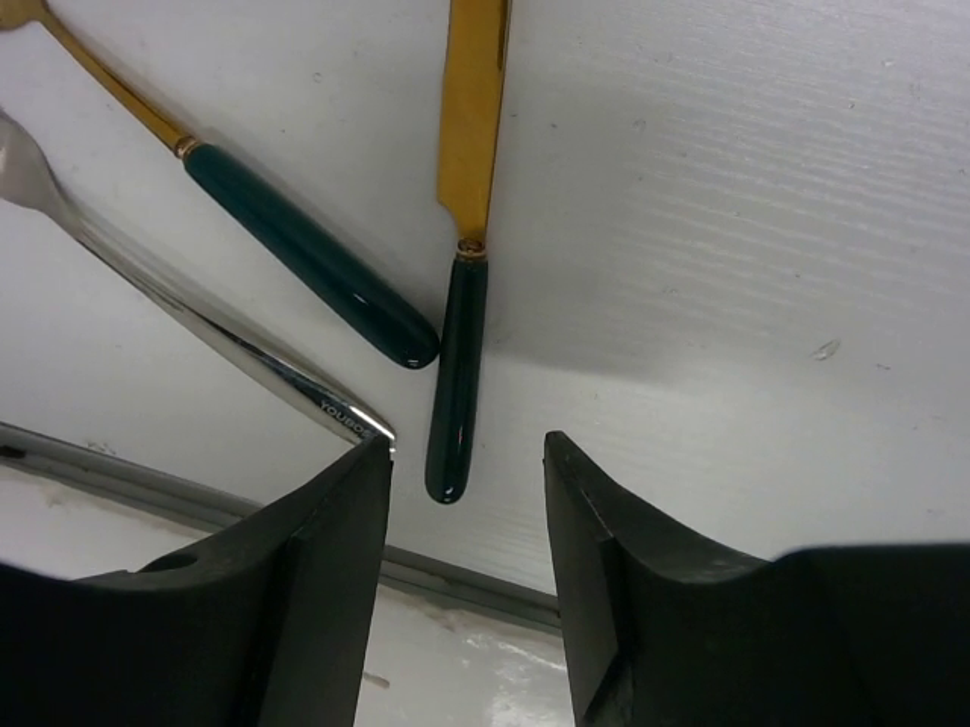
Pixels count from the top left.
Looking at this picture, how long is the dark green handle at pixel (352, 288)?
Probably 0.085 metres.
